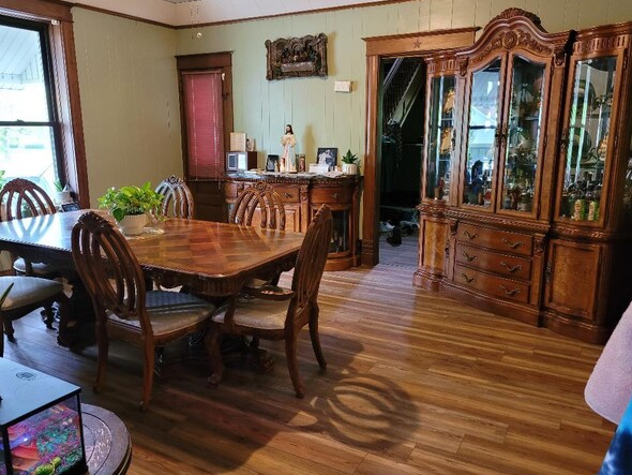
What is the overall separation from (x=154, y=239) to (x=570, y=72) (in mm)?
2930

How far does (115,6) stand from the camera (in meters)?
4.82

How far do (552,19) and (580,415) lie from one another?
3125mm

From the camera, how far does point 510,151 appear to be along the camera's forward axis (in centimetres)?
367

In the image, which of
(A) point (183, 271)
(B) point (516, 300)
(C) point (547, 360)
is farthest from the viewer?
(B) point (516, 300)

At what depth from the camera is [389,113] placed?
7.20 meters

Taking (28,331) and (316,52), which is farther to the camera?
(316,52)

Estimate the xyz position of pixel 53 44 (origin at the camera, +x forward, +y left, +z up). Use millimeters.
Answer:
(4467, 2468, 1809)

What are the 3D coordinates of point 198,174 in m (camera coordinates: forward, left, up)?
(5.82, 1.43, 0.77)

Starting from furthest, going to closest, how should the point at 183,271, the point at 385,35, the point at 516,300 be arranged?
1. the point at 385,35
2. the point at 516,300
3. the point at 183,271

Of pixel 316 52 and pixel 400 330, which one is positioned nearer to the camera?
pixel 400 330

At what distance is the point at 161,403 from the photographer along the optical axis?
2.46 metres

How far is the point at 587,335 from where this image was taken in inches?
129

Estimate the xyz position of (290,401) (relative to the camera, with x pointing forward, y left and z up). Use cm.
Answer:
(250, 13, -85)

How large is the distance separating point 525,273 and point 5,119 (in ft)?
15.0

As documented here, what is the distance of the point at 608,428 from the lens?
7.51 ft

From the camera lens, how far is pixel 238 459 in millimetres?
2051

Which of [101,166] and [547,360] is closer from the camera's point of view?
[547,360]

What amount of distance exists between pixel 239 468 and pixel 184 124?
15.2 feet

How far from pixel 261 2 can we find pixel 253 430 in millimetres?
4386

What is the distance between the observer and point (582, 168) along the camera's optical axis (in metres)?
3.36

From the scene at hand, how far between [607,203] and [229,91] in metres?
3.98

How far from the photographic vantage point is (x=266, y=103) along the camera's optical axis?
17.5 feet
